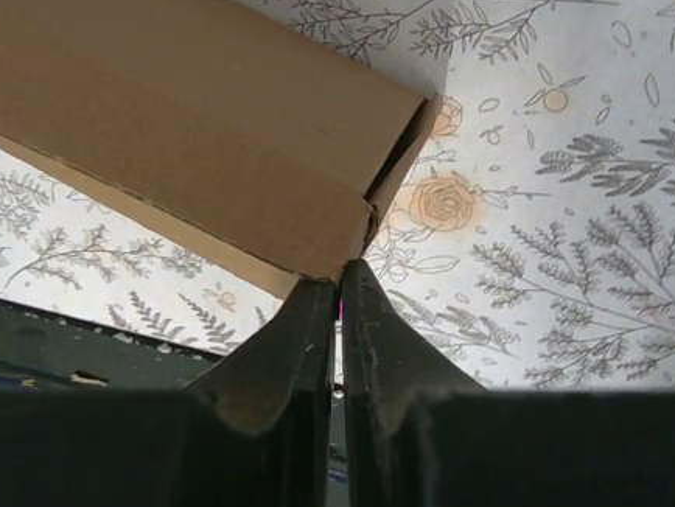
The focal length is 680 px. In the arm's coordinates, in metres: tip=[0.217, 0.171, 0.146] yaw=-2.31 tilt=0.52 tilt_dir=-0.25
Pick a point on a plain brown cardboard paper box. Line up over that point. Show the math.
Plain brown cardboard paper box: pixel (206, 120)
Going straight down, the gripper lands at: (399, 160)
Error right in the image ≈ -0.037 m
Error up in the image ≈ 0.027 m
Image right, in the arm's axes = (cos(yaw), sin(yaw)) = (cos(-2.31), sin(-2.31)) = (-0.674, -0.739)
Image up, in the arm's axes = (-sin(yaw), cos(yaw)) = (0.739, -0.674)
Move = error right * image right + error up * image up = -0.037 * (-0.674, -0.739) + 0.027 * (0.739, -0.674) = (0.045, 0.009) m
Target = tip + move = (0.217, 0.171) + (0.045, 0.009) = (0.262, 0.180) m
Distance to move = sqrt(0.045^2 + 0.009^2) = 0.046 m
Lined up to begin with (within 0.02 m)? 0.046 >= 0.02, so no
